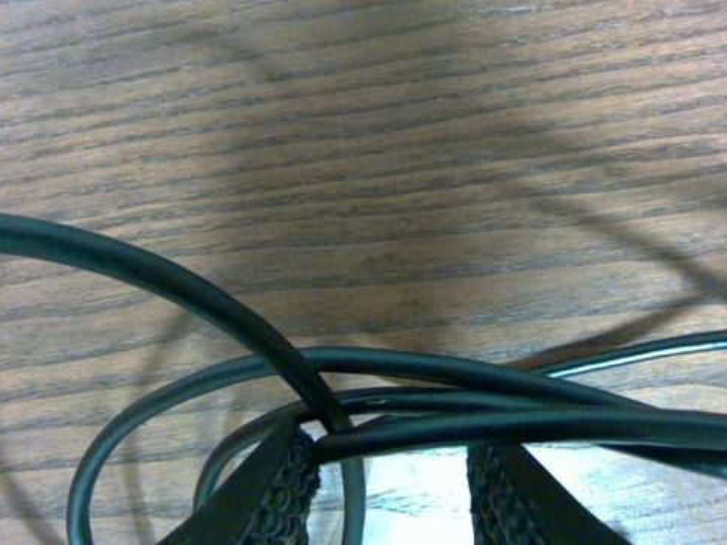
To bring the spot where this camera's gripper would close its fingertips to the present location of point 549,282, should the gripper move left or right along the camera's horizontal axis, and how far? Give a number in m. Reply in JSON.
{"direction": "right", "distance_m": 0.045}

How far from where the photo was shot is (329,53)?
0.13m

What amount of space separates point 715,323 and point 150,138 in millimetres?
158

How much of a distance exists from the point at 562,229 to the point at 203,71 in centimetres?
10.4

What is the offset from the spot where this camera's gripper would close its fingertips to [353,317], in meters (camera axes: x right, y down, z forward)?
(-0.006, -0.022, 0.037)

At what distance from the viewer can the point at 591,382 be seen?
0.13m

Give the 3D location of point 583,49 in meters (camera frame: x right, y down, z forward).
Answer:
(0.057, -0.058, 0.124)

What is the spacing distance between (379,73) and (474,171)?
0.04 metres

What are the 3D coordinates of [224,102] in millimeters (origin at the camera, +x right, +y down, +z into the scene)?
(-37, -45, 132)

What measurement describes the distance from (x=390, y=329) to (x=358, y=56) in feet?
0.24

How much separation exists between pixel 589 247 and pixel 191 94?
0.371 feet

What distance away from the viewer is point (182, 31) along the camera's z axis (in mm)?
133

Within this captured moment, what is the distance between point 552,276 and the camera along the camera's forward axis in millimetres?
127

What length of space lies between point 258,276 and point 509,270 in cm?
6.7

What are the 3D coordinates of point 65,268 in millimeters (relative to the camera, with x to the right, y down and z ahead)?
(-81, -1, 138)

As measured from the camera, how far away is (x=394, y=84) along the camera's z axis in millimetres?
129

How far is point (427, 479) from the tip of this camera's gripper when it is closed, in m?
0.04

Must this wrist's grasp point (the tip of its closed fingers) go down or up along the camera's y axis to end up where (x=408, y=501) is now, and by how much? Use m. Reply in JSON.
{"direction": "down", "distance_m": 0.028}

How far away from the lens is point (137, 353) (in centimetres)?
13.7

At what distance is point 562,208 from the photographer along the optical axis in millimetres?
126

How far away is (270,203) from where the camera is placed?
0.13 meters

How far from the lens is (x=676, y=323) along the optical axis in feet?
0.41
